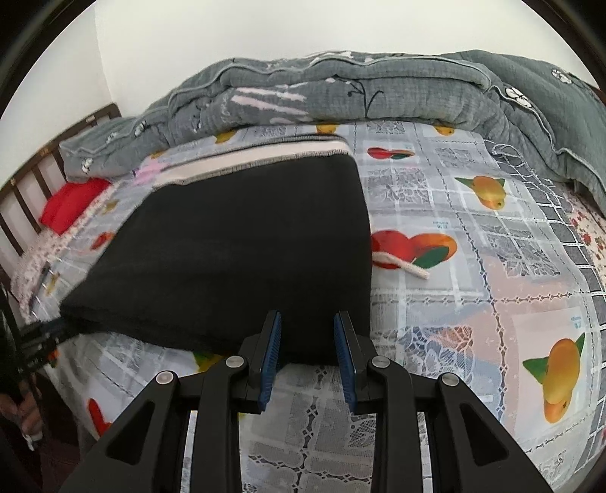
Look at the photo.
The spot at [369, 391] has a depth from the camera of 6.8 cm.
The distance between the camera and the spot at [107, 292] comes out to 14.9 cm.
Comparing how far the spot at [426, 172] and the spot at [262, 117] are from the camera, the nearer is the spot at [426, 172].
